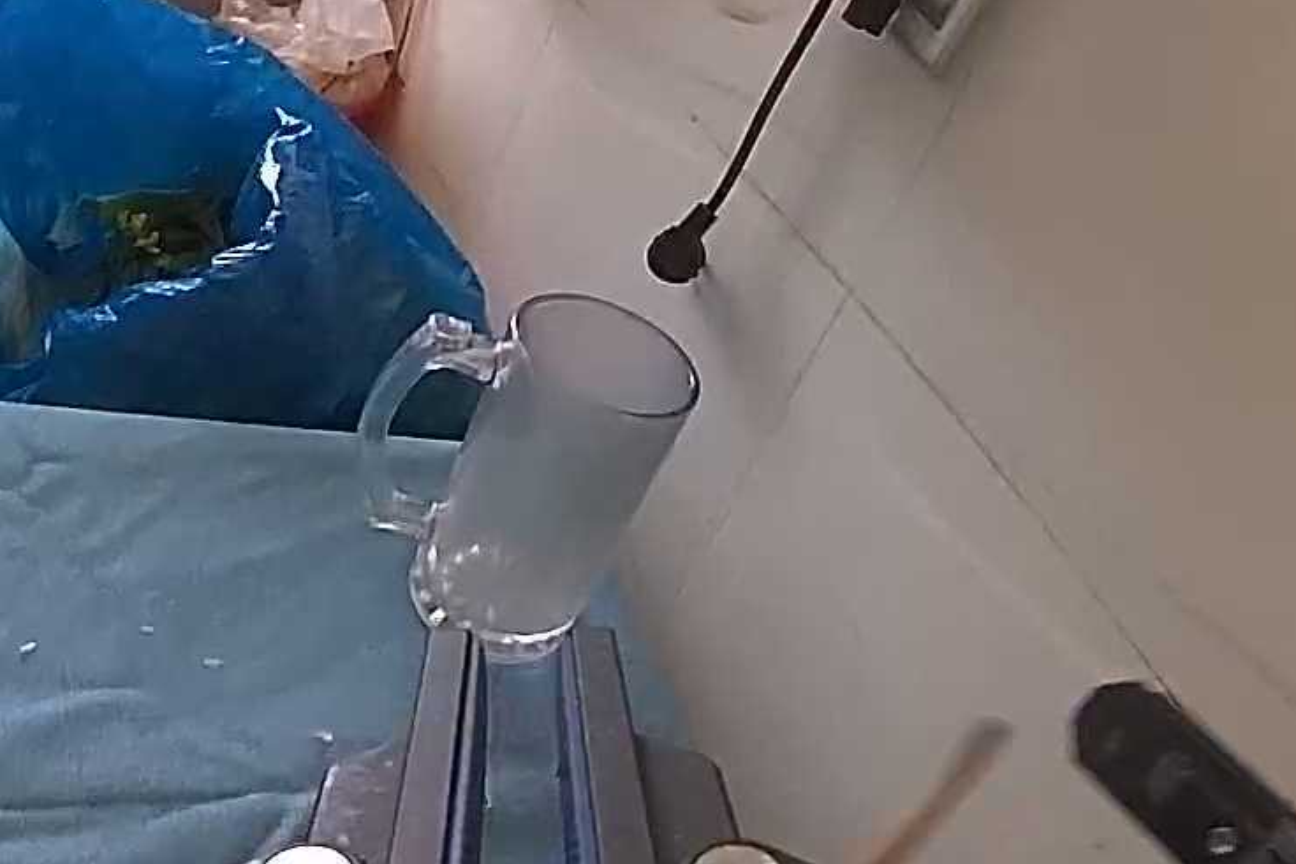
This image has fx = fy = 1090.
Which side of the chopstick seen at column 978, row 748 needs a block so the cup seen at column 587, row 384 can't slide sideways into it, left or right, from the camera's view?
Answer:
Left
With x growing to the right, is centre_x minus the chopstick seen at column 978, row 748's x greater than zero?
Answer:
No
